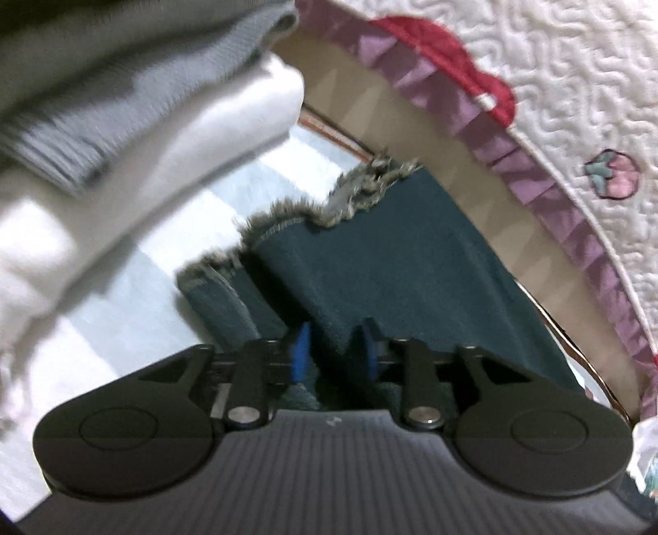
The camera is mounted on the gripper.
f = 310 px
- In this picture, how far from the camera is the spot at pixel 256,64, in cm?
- I'd say 19.1cm.
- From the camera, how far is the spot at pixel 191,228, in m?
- The camera is 0.174m from the spot at pixel 191,228.
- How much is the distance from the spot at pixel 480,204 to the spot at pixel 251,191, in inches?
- It's about 10.3in.
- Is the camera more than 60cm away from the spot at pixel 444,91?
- Nope
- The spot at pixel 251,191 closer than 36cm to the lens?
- Yep
